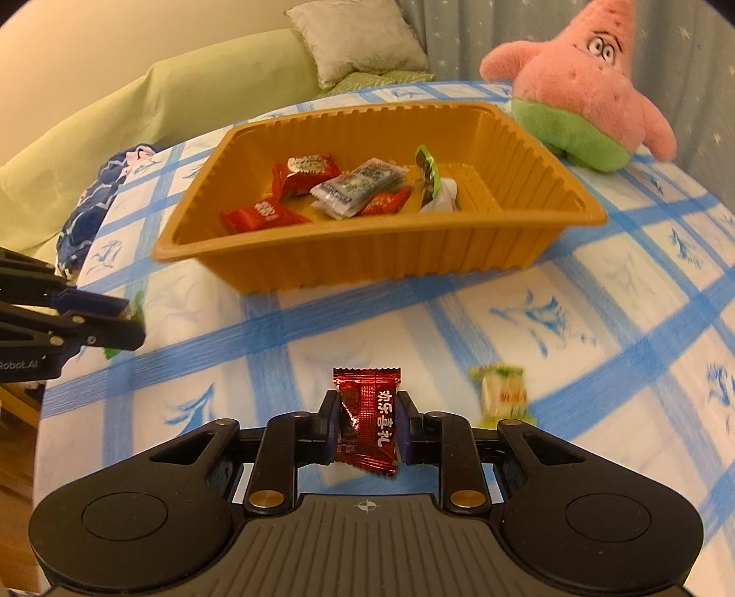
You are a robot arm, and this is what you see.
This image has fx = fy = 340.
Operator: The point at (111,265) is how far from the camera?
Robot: 27.7 cm
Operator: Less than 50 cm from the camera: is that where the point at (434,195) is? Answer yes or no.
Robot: Yes
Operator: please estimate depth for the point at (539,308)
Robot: 20.5 cm
